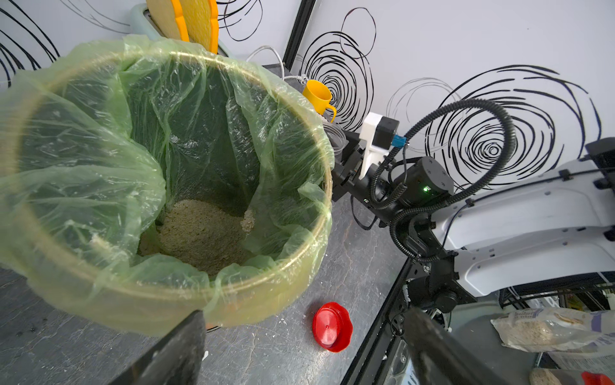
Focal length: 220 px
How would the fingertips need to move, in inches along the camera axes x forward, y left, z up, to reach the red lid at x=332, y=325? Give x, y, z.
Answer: (12.2, -2.0, -7.0)
